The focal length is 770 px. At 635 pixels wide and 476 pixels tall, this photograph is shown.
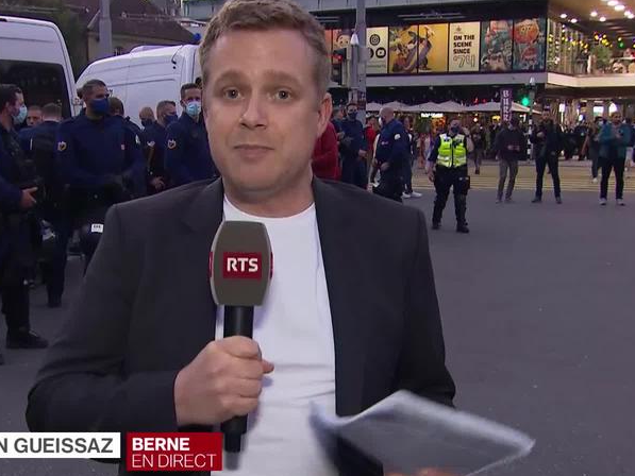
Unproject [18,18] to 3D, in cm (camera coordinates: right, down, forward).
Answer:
(-351, -259, 886)

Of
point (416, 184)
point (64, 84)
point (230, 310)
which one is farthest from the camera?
point (416, 184)

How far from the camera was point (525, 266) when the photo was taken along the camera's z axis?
9534 millimetres

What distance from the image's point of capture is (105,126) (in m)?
6.91

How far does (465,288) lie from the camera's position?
8209 mm

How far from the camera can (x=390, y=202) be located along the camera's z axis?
171 cm

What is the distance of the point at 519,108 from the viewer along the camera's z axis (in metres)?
36.5

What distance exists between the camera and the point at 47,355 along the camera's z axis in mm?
1452

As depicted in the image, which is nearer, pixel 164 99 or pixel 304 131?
pixel 304 131

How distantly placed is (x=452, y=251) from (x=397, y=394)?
9.44 meters

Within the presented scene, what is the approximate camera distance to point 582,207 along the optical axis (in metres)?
15.7

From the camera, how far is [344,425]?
1369 millimetres

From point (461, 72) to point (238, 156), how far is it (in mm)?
40516

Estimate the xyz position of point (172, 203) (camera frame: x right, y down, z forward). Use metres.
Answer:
(-0.30, -0.07, 1.56)

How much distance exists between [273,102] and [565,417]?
12.5 ft

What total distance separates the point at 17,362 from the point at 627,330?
4.89 m

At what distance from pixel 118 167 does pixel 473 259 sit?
16.1 feet

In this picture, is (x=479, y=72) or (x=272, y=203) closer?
(x=272, y=203)

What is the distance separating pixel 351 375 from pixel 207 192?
47cm

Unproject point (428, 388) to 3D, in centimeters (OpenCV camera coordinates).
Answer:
(23, 32, 166)

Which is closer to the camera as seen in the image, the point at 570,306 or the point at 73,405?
the point at 73,405

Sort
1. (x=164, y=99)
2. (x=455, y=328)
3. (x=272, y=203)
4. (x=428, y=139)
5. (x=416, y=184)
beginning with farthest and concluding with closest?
(x=428, y=139) > (x=416, y=184) > (x=164, y=99) > (x=455, y=328) > (x=272, y=203)

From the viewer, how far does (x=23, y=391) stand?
493 centimetres
